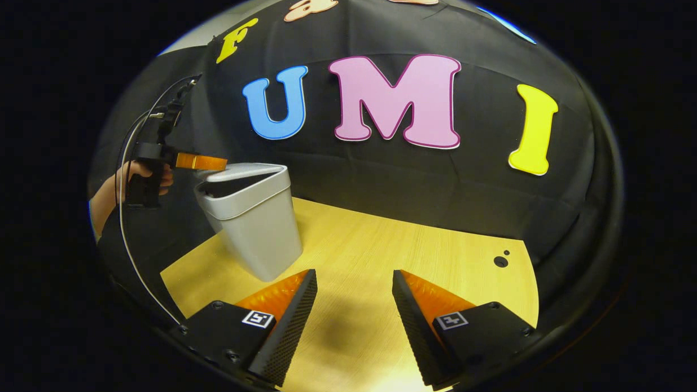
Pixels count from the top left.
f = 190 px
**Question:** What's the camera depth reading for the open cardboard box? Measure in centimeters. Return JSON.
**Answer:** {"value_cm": null}

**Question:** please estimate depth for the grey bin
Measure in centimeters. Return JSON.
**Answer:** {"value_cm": 34.4}

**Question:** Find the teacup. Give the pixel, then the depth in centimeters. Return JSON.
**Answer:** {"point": null, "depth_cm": null}

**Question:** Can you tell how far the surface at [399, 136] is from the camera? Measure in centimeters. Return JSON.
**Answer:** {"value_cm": 46.9}

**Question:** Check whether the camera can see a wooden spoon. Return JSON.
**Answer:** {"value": false}

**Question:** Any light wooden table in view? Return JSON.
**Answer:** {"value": true}

